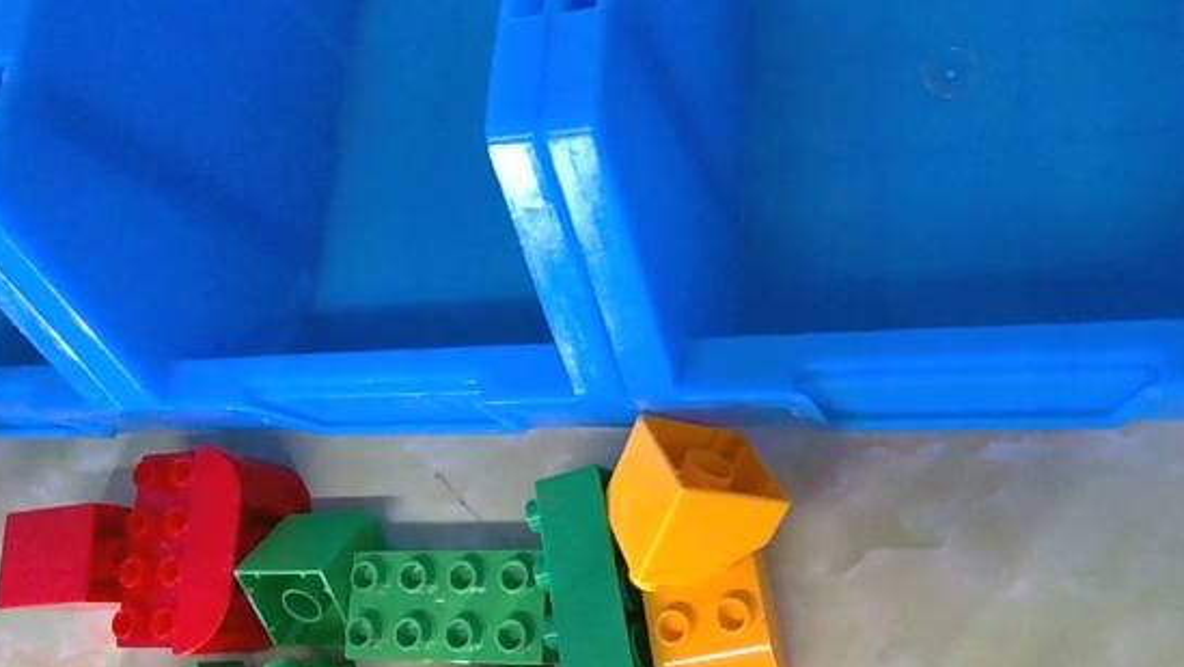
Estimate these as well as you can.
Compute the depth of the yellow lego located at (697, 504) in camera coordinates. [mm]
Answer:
193 millimeters.
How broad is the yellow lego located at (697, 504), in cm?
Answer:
4.1 centimeters.
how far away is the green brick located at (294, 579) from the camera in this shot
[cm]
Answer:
25.1 centimeters.
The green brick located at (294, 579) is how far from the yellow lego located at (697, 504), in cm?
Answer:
13.6 centimeters.
